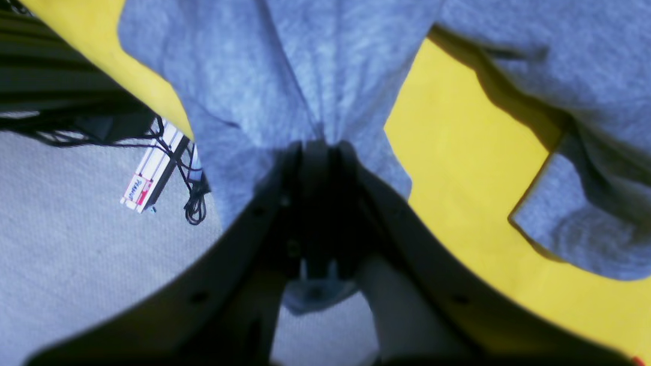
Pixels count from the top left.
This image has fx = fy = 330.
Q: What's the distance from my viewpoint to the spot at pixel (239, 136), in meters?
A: 0.134 meters
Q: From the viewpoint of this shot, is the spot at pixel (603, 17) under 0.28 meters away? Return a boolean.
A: true
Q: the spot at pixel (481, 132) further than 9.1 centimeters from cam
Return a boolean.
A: true
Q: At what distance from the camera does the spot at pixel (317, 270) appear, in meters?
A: 0.100 meters
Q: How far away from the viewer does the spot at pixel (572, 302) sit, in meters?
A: 0.219 meters
